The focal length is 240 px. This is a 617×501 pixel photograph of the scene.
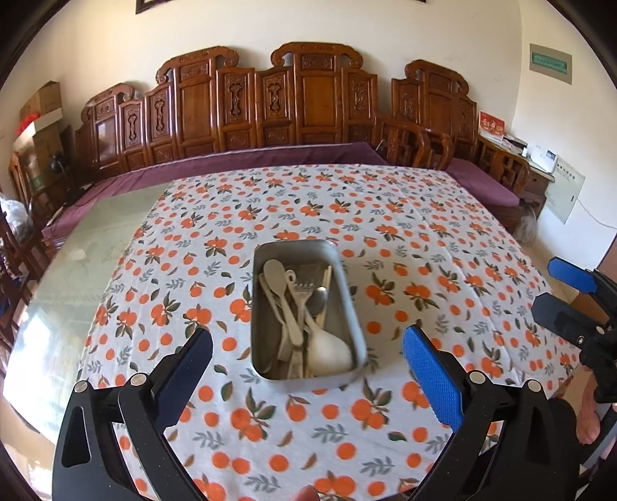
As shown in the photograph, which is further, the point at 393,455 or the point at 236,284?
the point at 236,284

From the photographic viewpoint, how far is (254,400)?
0.788 feet

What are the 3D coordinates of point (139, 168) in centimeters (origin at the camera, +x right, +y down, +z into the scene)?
(-108.0, -59.8, 114.3)

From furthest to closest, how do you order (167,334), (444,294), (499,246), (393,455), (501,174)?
(501,174)
(499,246)
(444,294)
(167,334)
(393,455)

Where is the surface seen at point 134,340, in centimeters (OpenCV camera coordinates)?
(-26.9, 12.0, 27.9)

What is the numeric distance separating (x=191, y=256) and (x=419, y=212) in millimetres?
524

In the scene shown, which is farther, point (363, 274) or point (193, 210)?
point (193, 210)

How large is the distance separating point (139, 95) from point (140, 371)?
161.5cm

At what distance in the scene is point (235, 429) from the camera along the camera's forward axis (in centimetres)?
21.2

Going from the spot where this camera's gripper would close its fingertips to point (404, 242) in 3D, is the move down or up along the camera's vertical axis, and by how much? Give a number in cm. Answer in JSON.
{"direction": "up", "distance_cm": 7.4}

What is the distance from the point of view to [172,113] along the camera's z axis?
1.030 meters

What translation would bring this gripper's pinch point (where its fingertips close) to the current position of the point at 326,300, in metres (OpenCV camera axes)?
(0.026, 0.020, 0.207)

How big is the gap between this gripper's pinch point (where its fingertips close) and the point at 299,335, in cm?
16.1

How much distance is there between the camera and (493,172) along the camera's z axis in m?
1.115

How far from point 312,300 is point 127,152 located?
159.7 centimetres

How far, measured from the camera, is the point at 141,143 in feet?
3.541

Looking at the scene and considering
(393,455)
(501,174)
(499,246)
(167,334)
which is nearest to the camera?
(393,455)

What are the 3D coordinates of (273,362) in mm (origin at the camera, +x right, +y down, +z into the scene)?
(-44, 126, 277)

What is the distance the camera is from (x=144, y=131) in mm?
1045

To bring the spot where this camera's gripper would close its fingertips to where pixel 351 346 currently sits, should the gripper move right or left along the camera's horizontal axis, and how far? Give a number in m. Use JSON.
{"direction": "right", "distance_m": 0.056}

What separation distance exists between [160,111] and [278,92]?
0.723 meters

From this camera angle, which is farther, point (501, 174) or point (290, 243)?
point (501, 174)

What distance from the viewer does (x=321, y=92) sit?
1085 millimetres

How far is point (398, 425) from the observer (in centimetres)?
21.5

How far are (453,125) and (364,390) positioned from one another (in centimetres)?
170.7

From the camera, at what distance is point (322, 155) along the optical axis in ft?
3.568

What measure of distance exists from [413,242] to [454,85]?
1515 mm
